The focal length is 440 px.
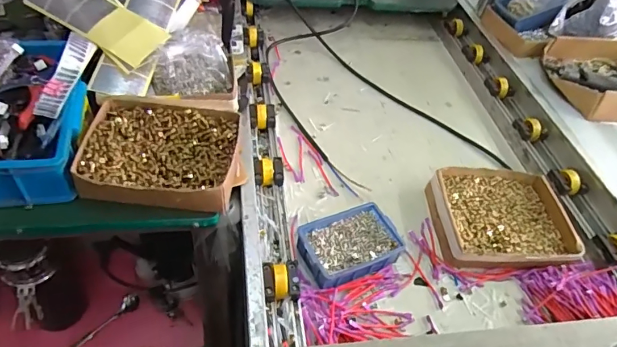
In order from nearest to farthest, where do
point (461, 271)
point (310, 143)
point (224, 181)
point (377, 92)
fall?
point (224, 181), point (461, 271), point (310, 143), point (377, 92)

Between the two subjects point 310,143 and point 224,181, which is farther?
point 310,143

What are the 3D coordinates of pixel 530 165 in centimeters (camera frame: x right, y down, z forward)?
(44.3, -1.6, 88.1)

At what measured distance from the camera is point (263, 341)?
525 millimetres

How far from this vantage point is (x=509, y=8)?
3.555ft

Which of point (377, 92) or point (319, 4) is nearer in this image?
point (377, 92)

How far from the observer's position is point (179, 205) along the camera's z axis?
0.619 meters

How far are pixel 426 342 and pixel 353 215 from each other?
0.230 metres

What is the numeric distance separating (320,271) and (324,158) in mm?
284

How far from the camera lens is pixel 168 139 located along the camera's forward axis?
685 mm

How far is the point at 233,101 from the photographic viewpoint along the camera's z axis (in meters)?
0.738

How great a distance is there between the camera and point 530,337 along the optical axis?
0.567 m

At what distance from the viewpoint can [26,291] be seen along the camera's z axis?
75.2cm

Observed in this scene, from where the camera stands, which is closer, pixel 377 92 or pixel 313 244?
pixel 313 244

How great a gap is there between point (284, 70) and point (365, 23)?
13.09 inches

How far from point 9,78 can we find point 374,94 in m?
0.708

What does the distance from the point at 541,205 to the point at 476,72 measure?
1.418ft

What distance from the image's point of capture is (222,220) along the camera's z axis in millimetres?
643

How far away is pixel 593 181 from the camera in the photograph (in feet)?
2.740

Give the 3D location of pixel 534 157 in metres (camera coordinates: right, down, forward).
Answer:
(0.452, -0.032, 0.884)

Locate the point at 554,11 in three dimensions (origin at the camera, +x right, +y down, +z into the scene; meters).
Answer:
(0.585, -0.385, 1.049)

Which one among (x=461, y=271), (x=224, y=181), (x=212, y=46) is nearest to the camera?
(x=224, y=181)

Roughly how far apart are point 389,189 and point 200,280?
417 mm
